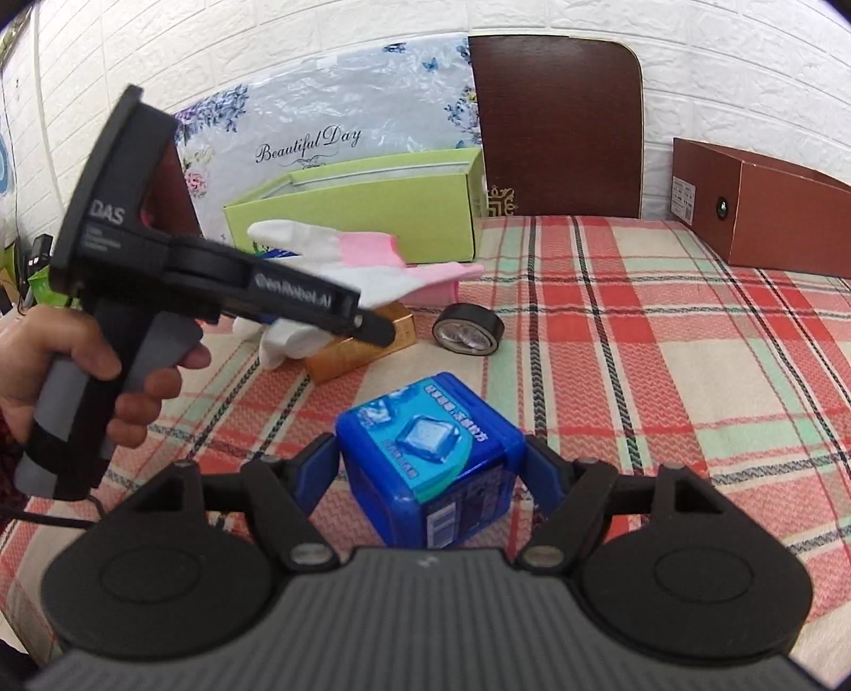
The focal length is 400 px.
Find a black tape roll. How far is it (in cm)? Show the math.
Pixel: (468, 328)
Edges: (435, 321), (502, 337)
Span in the image = sqrt((502 - 435)^2 + (337 - 321)^2) = 69 px
Physical span: about 4.5 cm
Depth = focal length * physical span / span in the image = 400 * 4.5 / 69 = 26.1 cm
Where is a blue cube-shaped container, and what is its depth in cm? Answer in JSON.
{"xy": [432, 468], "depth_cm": 10.7}
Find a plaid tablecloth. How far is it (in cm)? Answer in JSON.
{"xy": [665, 372], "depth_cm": 22.4}
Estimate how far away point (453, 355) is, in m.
0.268
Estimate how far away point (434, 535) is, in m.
0.112
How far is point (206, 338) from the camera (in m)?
0.331
